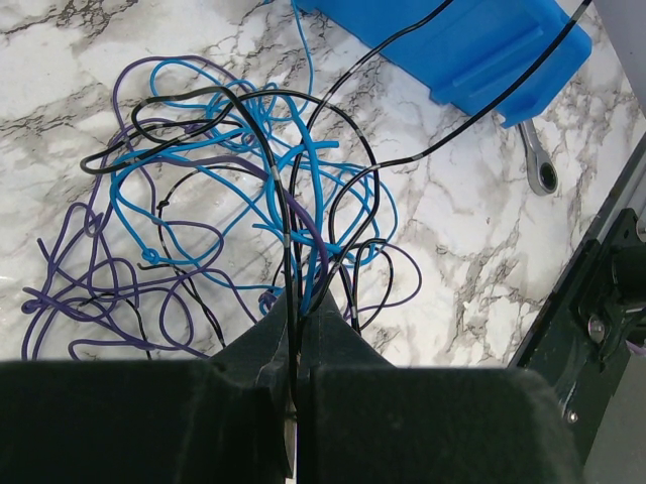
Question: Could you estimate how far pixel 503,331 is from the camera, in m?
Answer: 0.346

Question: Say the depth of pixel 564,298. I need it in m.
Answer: 0.400

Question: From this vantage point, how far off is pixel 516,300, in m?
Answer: 0.362

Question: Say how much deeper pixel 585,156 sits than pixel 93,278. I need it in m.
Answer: 0.273

